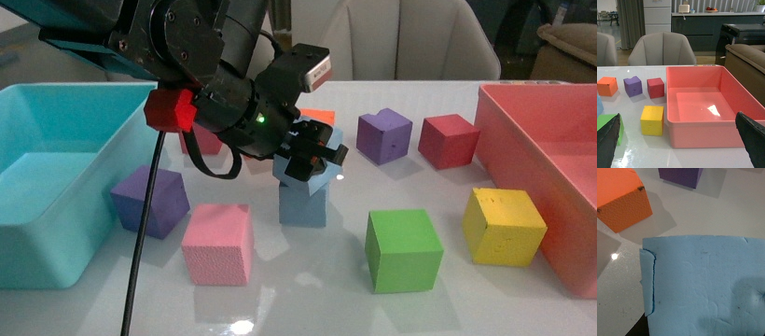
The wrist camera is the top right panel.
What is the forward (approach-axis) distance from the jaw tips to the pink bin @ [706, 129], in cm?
Approximately 15.3 centimetres
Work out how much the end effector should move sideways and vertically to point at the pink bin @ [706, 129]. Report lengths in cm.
9.7 centimetres right, 17.9 centimetres down
